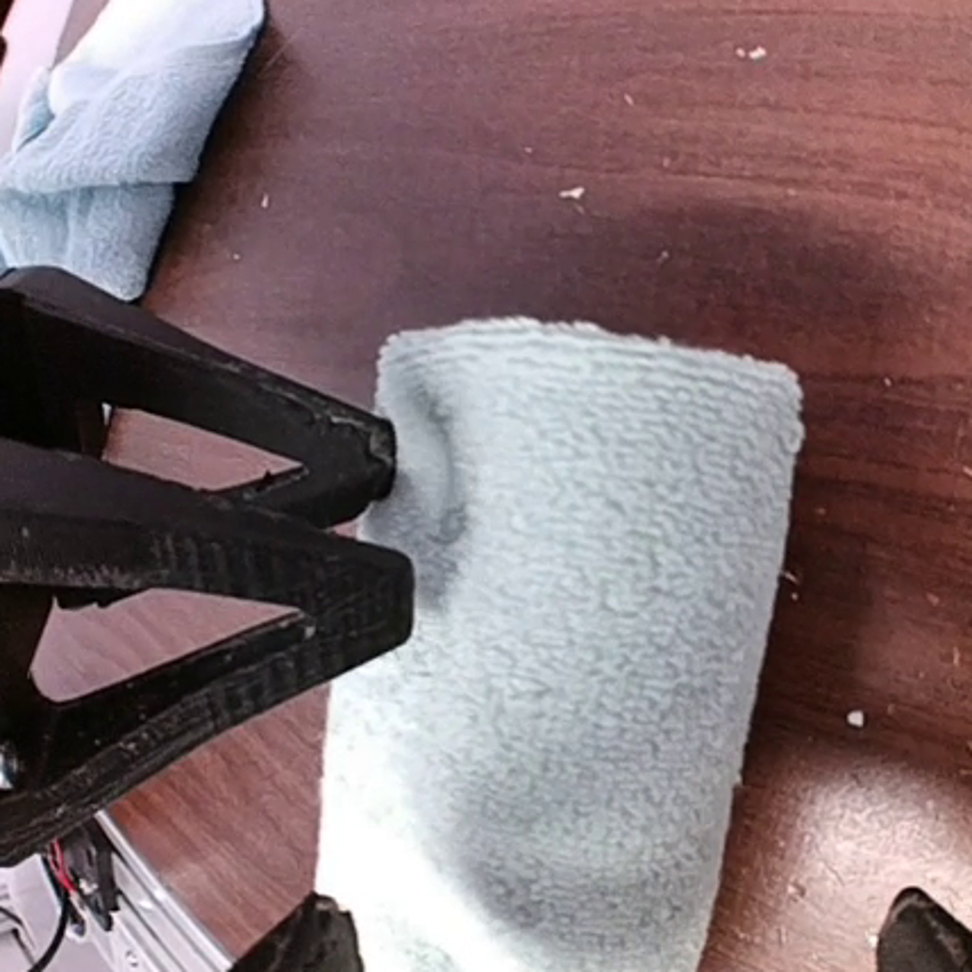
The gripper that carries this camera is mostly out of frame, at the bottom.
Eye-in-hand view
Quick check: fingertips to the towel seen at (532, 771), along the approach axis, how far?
roughly 2.6 centimetres

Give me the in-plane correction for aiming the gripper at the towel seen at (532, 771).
1.2 centimetres to the left, then 0.9 centimetres up

